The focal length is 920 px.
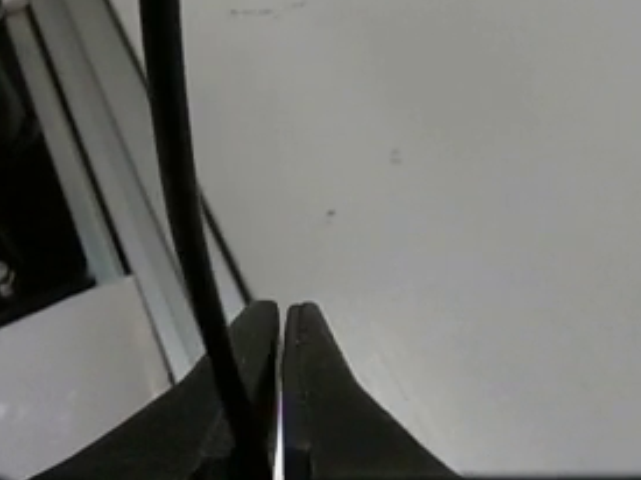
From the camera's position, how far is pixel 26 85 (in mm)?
462

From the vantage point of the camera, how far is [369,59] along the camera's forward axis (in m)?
0.442

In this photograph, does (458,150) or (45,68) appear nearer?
(458,150)

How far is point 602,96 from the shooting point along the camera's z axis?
409 mm

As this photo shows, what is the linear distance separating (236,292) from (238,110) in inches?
4.01

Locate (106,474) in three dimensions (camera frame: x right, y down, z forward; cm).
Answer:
(-1.9, 2.0, 8.0)

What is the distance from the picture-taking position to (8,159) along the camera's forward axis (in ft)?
1.360

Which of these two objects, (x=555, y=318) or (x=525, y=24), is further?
(x=525, y=24)

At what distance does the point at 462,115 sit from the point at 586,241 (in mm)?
85

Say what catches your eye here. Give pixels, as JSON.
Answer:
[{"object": "thin black cable", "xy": [168, 5]}]

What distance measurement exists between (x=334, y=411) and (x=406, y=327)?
0.259 meters

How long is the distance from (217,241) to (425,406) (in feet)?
0.381

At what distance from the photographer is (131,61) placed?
471 millimetres

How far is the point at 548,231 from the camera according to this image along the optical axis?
37.1 centimetres

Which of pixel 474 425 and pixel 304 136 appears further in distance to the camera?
pixel 304 136

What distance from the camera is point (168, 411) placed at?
0.098m

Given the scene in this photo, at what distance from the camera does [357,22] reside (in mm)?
459

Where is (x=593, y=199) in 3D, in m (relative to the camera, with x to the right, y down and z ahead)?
(0.113, -0.017, 0.378)
